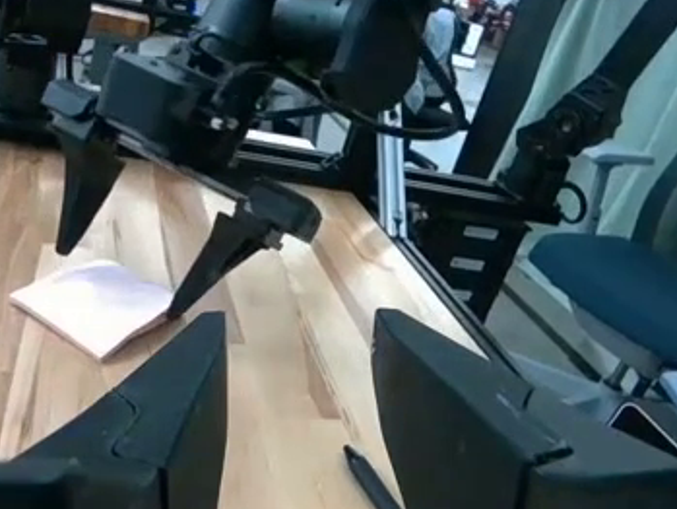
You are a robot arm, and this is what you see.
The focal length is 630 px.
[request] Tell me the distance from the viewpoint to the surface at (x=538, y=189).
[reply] About 79.3 centimeters.
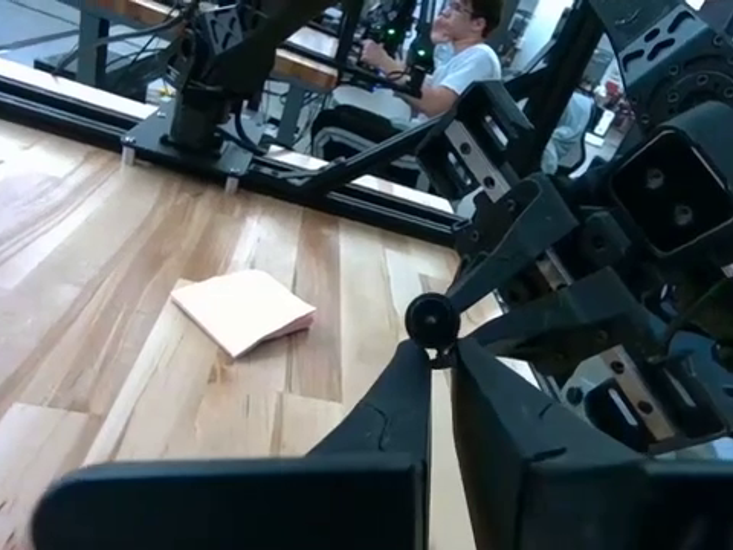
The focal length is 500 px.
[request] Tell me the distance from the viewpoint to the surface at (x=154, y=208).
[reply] About 48.2 centimeters.
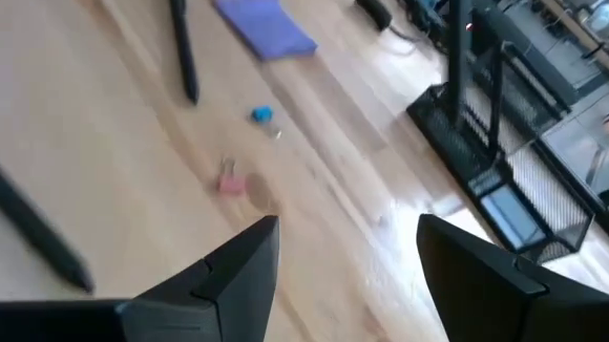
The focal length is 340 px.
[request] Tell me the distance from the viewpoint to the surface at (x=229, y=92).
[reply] About 25.6 centimeters.
